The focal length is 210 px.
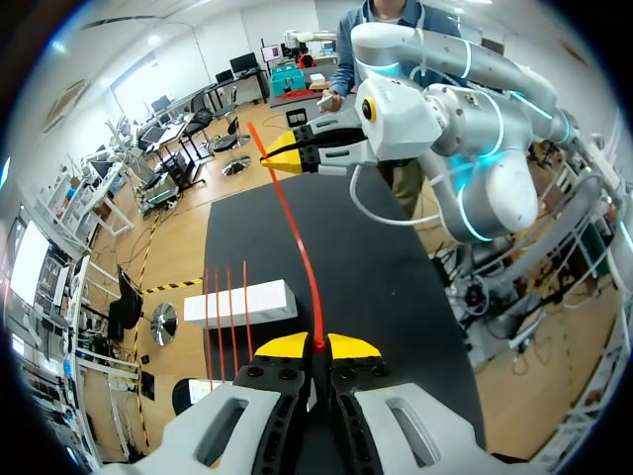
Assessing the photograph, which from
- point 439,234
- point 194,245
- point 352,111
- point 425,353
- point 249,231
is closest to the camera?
point 352,111

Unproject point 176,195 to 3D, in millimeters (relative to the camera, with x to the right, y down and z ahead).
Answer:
(-1804, -615, 2112)

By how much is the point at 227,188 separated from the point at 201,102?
1522 mm

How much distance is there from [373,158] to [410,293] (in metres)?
0.412

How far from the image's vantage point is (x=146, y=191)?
1856 mm

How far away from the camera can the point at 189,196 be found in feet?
7.007

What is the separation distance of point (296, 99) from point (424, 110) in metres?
1.584

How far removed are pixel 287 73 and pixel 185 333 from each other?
246.3 cm

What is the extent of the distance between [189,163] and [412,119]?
3.135m

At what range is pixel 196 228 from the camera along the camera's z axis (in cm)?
183.8

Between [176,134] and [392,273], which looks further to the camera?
[176,134]

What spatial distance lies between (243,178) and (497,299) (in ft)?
8.326

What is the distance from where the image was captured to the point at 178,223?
1919 mm

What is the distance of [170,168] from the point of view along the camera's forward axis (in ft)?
6.546

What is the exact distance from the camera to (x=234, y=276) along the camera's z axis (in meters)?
0.594

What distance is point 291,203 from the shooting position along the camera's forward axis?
0.726 m

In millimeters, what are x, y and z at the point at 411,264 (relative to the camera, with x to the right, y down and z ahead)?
(255, 56, 549)

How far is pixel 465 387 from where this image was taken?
13.44 inches

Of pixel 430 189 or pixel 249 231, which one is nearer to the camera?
pixel 249 231

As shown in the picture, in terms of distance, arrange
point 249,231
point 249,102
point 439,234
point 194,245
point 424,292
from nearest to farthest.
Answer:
point 424,292
point 249,231
point 439,234
point 194,245
point 249,102

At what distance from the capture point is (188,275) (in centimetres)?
154.9

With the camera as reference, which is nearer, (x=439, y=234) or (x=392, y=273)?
(x=392, y=273)

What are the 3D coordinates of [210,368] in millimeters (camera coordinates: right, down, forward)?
(-303, 338, 440)
